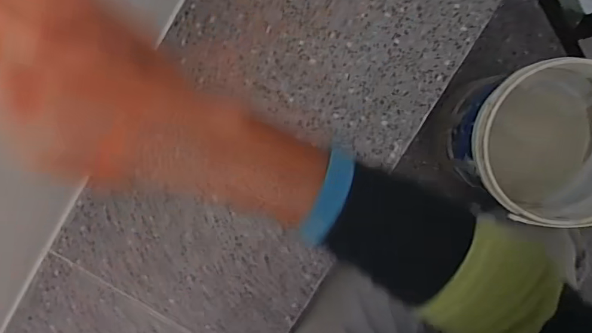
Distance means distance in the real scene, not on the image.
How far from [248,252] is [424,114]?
0.780 feet

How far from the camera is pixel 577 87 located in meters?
0.533

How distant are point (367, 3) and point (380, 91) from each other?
0.089 meters

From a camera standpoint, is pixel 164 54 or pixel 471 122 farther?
pixel 471 122

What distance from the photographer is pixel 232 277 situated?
19.04 inches

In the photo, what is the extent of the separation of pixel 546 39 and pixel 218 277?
1.879 feet

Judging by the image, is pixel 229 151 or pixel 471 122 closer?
pixel 229 151

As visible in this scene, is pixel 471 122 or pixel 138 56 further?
pixel 471 122

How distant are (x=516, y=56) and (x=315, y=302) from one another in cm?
45.9

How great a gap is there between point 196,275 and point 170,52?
0.801 feet

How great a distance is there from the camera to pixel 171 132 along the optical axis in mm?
467

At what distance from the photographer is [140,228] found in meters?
0.480

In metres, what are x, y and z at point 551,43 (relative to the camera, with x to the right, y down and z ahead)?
(0.374, -0.181, 0.640)

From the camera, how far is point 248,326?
1.606 ft

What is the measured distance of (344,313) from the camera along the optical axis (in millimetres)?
474

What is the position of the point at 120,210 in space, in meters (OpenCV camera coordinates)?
(-0.194, 0.049, 0.478)

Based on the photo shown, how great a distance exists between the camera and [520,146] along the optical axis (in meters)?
0.631

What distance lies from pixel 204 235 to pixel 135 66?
19.4cm

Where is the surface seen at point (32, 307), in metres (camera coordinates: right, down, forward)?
(-0.302, 0.161, 0.496)

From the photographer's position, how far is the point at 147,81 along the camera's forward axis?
1.498 feet

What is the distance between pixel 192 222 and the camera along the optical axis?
18.80 inches
